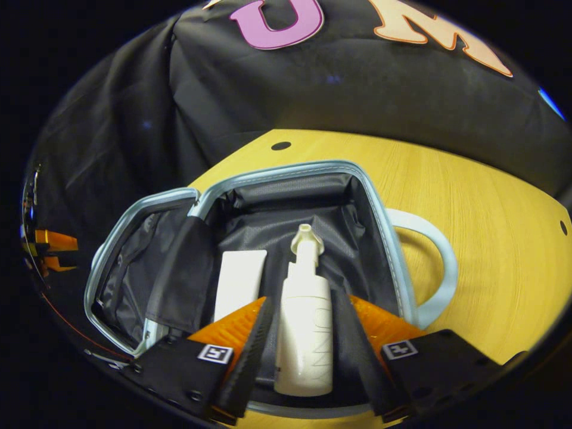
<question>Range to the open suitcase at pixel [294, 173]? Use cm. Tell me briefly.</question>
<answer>The open suitcase at pixel [294, 173] sits about 26 centimeters away.</answer>
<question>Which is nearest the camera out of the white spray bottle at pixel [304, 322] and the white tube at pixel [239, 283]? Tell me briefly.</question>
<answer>I'd say the white spray bottle.</answer>
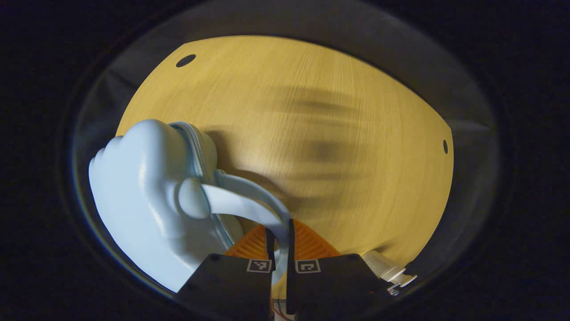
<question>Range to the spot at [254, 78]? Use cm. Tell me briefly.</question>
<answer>The spot at [254, 78] sits about 21 centimeters away.</answer>
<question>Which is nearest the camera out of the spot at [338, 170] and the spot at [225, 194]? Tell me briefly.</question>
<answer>I'd say the spot at [225, 194].</answer>
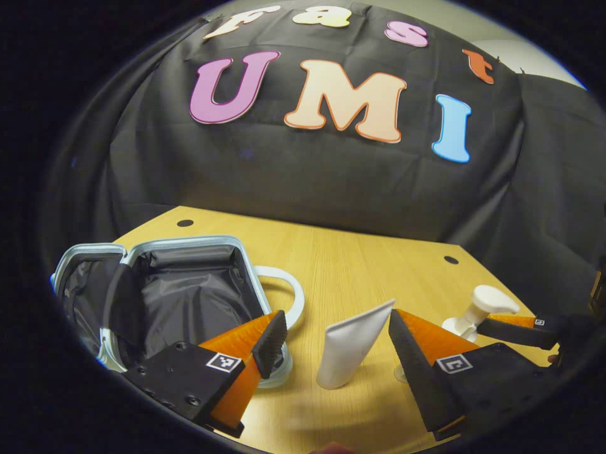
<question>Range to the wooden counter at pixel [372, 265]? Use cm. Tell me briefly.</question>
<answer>The wooden counter at pixel [372, 265] sits about 46 centimeters away.</answer>
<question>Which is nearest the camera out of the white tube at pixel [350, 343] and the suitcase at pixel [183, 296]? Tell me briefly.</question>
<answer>I'd say the white tube.</answer>
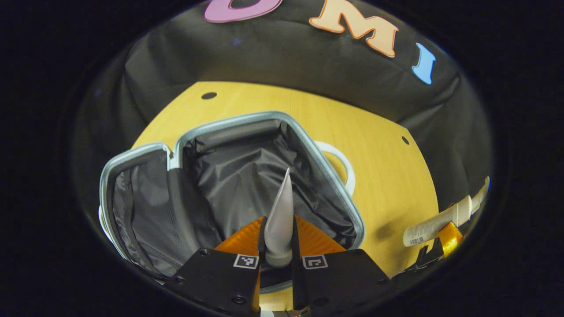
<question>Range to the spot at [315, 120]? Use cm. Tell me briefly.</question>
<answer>The spot at [315, 120] sits about 41 centimeters away.</answer>
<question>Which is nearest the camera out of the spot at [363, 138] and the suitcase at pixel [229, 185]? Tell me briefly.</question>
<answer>I'd say the suitcase at pixel [229, 185].</answer>
